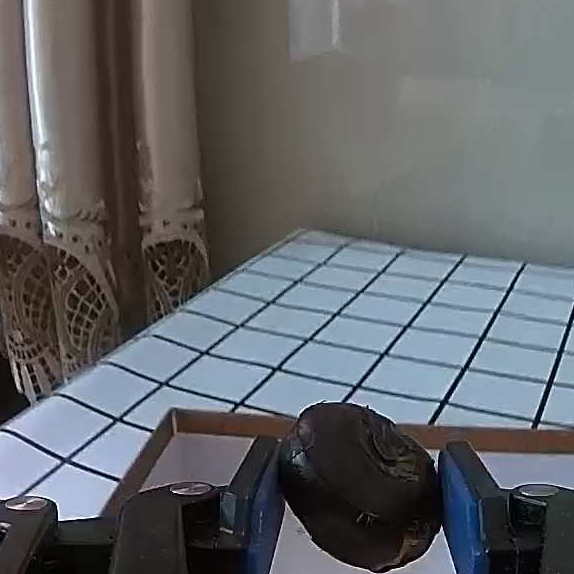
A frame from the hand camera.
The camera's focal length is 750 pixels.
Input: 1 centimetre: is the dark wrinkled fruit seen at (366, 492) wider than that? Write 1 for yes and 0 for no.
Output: 1
